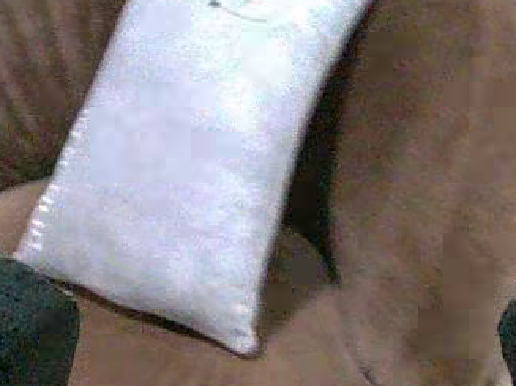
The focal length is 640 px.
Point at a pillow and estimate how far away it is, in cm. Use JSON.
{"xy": [158, 211], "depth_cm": 59.5}
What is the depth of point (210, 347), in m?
0.62
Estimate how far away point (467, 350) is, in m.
0.50
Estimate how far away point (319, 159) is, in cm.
70.2
